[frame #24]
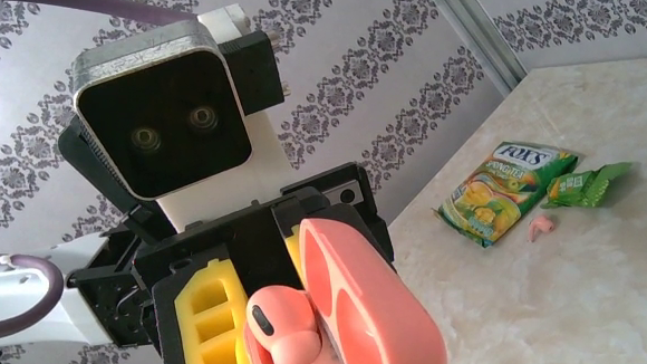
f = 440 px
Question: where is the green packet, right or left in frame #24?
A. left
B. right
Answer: B

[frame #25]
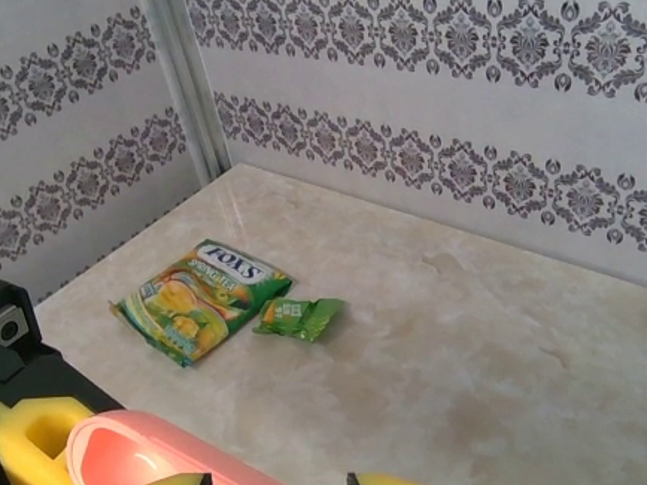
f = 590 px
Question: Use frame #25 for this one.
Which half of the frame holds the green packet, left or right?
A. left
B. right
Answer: A

